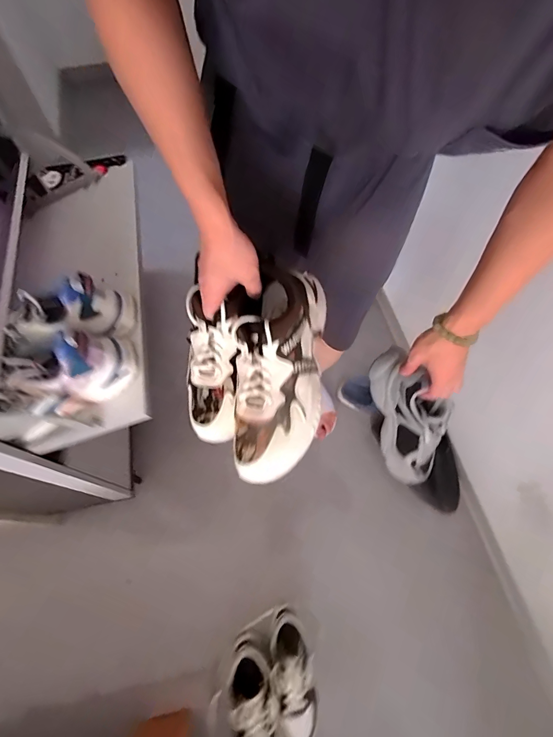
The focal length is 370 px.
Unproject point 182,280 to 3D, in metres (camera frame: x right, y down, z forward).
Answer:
(-0.383, -0.357, 1.525)

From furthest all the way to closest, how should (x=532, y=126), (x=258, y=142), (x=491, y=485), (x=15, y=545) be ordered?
(x=15, y=545), (x=491, y=485), (x=258, y=142), (x=532, y=126)

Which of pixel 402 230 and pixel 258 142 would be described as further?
pixel 402 230

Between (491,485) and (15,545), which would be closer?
(491,485)

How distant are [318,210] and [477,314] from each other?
0.273 metres

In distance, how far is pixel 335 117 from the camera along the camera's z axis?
0.453 m

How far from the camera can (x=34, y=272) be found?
2.824ft

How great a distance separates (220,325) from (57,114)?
229.1 cm

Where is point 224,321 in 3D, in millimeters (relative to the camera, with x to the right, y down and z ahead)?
(-68, -61, 491)

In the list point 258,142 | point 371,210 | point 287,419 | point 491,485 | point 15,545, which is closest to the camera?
point 287,419

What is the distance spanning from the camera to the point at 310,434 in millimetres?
468

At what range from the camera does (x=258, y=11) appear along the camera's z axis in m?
0.344

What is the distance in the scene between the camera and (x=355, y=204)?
58.5 cm

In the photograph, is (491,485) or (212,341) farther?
(491,485)

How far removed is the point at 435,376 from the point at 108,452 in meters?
0.801

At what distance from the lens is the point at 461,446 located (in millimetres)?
1142

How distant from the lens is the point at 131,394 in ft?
2.013

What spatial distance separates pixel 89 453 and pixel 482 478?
104.3 centimetres

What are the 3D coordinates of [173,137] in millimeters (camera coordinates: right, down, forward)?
(-106, -237, 384)

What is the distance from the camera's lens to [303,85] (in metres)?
0.418

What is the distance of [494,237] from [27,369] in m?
0.683

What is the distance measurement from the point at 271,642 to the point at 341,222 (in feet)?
3.143

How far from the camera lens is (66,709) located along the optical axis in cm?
148.1
